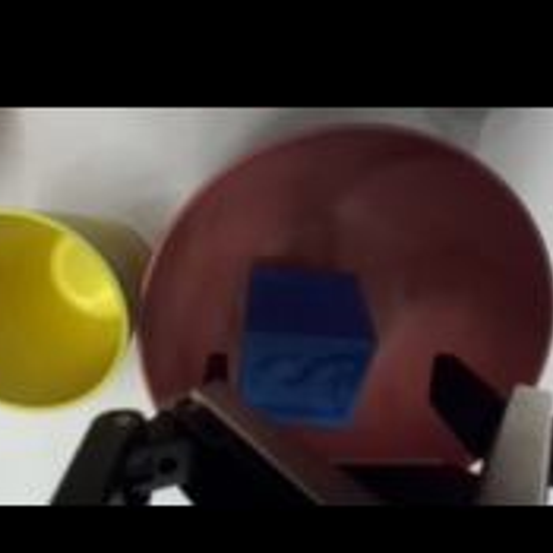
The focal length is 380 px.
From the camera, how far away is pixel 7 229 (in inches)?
5.98

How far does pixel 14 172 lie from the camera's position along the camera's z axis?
19.5cm

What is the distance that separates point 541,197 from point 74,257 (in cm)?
25.0

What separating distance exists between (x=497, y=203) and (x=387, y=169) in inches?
1.79

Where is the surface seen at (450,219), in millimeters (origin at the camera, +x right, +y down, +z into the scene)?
(79, -25, 182)

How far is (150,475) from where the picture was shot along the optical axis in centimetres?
9.3

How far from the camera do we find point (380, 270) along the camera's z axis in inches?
8.43

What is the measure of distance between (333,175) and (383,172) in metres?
0.022

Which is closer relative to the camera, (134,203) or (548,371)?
(134,203)

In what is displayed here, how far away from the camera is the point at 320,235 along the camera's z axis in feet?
0.683

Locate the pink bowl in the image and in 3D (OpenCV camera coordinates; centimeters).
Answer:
(374,191), at (4.7, -4.1, 19.2)

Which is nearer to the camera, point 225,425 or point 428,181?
point 225,425

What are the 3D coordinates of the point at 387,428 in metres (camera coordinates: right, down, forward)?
(0.061, 0.084, 0.208)

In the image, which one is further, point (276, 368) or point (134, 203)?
point (134, 203)

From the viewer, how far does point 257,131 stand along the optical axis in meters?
0.198

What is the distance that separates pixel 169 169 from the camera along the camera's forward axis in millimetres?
199

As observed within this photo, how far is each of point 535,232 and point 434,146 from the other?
52 millimetres

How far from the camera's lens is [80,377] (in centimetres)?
15.9
